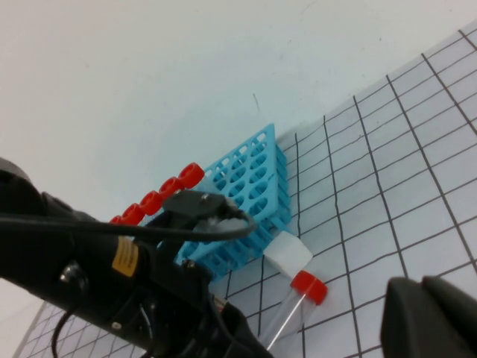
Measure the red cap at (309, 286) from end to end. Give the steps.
True size ≈ 2.9 cm
Opposite edges: (295, 277), (325, 297)
Size in pixels = √((325 − 295)² + (297 − 277)²) = 36 px
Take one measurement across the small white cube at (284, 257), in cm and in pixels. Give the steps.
True size ≈ 3.3 cm
Opposite edges: (275, 267), (300, 242)
Size in pixels = √((300 − 275)² + (267 − 242)²) = 35 px
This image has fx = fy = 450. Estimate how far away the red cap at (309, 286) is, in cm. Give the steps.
Distance = focal length × true size ÷ size in pixels = 450 × 2.9 ÷ 36 = 36.2 cm
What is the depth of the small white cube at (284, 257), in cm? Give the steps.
Distance = focal length × true size ÷ size in pixels = 450 × 3.3 ÷ 35 = 42.4 cm
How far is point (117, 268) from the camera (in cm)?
25.5
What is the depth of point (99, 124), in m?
0.619
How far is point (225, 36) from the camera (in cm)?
53.6
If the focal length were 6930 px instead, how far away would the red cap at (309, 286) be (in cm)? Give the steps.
Distance = focal length × true size ÷ size in pixels = 6930 × 2.9 ÷ 36 = 558.2 cm
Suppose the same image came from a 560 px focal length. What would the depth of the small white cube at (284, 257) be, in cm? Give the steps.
Distance = focal length × true size ÷ size in pixels = 560 × 3.3 ÷ 35 = 52.8 cm
